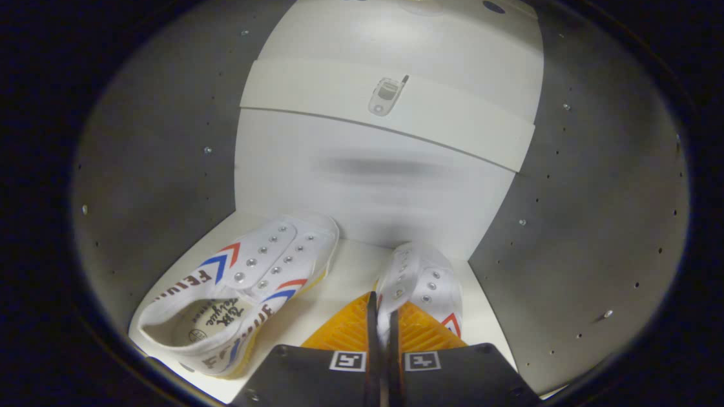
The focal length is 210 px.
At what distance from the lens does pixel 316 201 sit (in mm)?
248

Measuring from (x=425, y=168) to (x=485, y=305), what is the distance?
19.4 centimetres

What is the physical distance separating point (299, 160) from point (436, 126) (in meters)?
0.152

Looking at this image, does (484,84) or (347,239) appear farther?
(347,239)

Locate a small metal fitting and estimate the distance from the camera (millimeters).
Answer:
(386, 95), 188 millimeters

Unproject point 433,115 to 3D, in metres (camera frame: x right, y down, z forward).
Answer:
(0.071, -0.105, 0.191)

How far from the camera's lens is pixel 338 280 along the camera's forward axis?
0.201m

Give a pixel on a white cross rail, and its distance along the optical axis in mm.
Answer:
(329,96), 193 mm

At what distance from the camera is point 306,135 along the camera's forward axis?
213mm

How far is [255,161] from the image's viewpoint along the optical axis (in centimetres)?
23.0

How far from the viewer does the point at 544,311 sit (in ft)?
0.341

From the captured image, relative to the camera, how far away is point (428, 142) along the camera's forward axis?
204 mm

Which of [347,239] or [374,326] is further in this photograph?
[347,239]

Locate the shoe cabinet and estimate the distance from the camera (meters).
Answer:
(374, 183), 0.231 meters

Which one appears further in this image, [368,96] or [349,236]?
[349,236]

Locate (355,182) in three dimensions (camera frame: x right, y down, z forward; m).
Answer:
(-0.007, -0.027, 0.233)

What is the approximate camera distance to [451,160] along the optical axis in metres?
0.210

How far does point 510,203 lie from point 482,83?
0.539 ft

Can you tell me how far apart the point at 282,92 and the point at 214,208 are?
17.1 centimetres

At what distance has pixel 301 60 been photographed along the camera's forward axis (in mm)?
175
